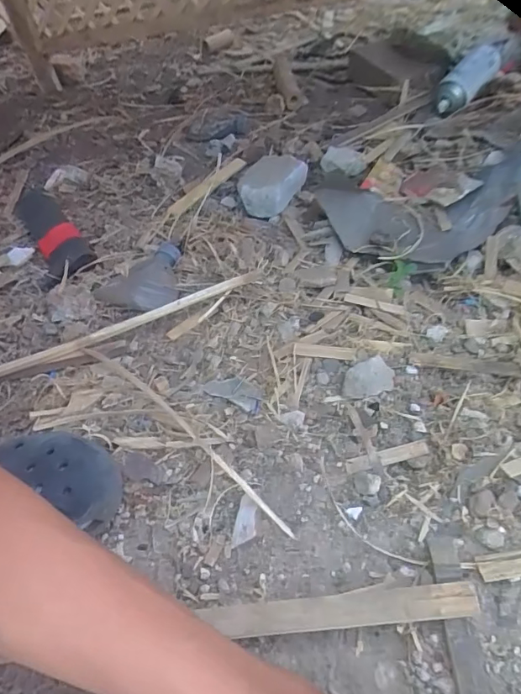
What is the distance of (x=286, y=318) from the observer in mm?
545

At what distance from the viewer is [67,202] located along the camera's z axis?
84.3 centimetres

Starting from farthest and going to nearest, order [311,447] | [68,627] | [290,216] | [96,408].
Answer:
[290,216] → [96,408] → [311,447] → [68,627]

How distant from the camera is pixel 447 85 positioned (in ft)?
2.861

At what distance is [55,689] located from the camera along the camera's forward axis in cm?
33.9

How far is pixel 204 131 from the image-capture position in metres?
0.949

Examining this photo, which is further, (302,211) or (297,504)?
(302,211)

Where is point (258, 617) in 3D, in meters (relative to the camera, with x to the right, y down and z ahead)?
(-0.001, 0.187, 0.334)

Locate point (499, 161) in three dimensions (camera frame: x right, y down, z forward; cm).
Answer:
(35.0, -27.1, 70.6)

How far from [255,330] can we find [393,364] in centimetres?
15.4

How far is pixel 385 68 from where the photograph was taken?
3.124ft

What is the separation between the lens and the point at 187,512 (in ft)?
1.362

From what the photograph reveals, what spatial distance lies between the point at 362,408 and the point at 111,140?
774 mm

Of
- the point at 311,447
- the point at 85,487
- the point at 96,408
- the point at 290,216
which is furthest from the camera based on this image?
the point at 290,216

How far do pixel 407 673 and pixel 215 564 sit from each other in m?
0.155

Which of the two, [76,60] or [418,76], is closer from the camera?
[418,76]

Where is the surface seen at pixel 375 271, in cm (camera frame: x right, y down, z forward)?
(14.3, -9.4, 60.4)

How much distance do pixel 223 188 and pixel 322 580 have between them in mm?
628

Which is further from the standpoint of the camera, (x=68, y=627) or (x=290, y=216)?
(x=290, y=216)

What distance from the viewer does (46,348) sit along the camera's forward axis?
563 mm

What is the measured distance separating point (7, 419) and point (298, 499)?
0.318 m

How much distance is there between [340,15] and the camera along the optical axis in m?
1.422

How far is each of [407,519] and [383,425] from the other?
8.4 cm
